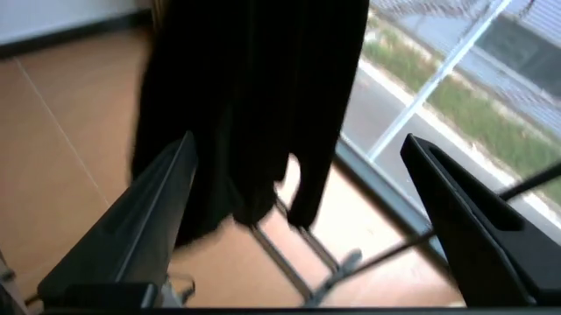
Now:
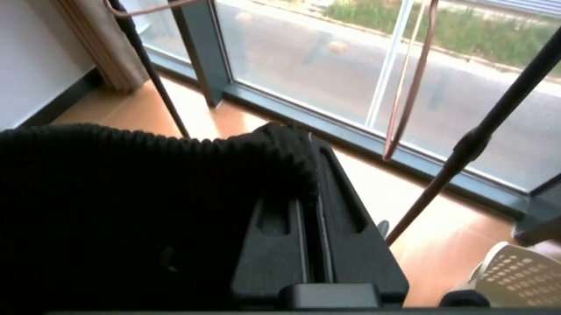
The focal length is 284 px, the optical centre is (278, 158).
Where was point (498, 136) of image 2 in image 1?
hidden
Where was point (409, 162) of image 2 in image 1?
[399, 209]
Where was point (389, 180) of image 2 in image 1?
[377, 216]
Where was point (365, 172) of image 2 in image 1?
[359, 200]
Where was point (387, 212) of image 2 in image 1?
[364, 243]
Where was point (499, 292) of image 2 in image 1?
out of view
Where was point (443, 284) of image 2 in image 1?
out of view
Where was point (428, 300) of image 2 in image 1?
out of view
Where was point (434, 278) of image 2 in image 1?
out of view
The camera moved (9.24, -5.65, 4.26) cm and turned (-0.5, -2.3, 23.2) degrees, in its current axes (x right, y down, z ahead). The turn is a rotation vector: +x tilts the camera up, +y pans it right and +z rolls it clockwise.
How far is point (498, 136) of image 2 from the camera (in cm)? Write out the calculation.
Match in image 1: hidden, so can't triangulate
Estimated depth ~ 109.0 cm
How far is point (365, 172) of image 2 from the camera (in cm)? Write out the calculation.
Match in image 1: (359, 200)
Lens distortion: small
With the camera's turn undone = (359, 200) rotated by (0.5, 2.3, -23.2) degrees = (381, 160)
Disparity in x = 381 - 365 = 16 px
Pixels from centre = 381 - 278 = 103 px
Depth = (focal length * move right - pixels from centre * move ahead) / disparity = (284 * 9.24 - 103 * 4.26) / 16 = (2624.16 - 438.78) / 16 = 2185.38 / 16 = 136.6 cm
